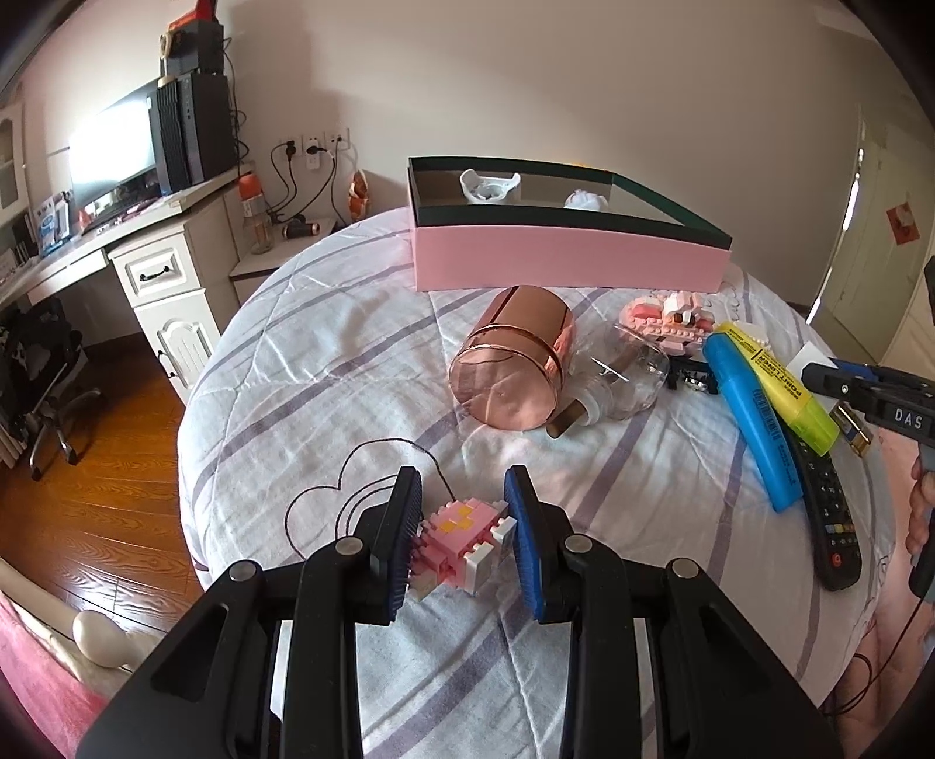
**Question:** Which side of the pink brick model would you tap to send it toward the middle of the picture, right or left?
**Answer:** right

**Question:** From the viewpoint of someone standing in front of the camera but facing toward the lens, on which side, right or left, does the pink brick model sit relative to the rose-gold cup?
**Answer:** left

